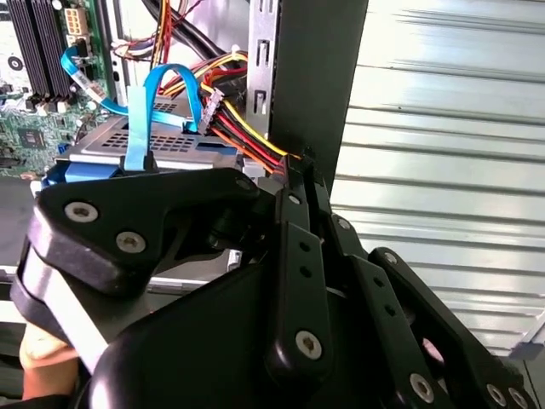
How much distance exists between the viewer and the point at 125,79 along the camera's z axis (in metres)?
0.317

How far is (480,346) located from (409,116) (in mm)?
288

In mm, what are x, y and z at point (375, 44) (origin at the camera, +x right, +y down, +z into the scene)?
(95, -143, 303)

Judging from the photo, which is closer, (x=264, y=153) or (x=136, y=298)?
(x=136, y=298)

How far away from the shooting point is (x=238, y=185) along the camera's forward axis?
0.367 feet

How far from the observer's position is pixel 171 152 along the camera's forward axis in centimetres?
22.1

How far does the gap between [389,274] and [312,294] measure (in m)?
0.047

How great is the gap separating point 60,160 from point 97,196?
160 millimetres

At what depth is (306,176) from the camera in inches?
6.13

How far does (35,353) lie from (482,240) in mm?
618

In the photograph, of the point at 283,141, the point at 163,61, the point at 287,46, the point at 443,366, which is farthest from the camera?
the point at 163,61

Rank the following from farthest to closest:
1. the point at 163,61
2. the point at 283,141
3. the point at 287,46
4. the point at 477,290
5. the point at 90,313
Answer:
1. the point at 477,290
2. the point at 163,61
3. the point at 283,141
4. the point at 287,46
5. the point at 90,313

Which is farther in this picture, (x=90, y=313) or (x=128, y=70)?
(x=128, y=70)

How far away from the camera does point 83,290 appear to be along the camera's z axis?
0.067 m

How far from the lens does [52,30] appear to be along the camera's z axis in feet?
0.919

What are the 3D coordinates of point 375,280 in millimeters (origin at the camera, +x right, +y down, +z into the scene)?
(30, 23, 97)

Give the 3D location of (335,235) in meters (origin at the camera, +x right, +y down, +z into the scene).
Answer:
(0.022, 0.011, 0.118)

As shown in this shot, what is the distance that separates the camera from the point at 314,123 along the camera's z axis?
0.163 meters

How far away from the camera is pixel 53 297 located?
0.230 ft

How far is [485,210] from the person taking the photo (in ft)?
1.300

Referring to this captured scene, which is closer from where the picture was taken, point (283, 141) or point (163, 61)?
point (283, 141)

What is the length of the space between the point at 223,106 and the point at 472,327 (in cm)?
53.2

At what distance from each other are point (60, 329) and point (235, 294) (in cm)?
4.1
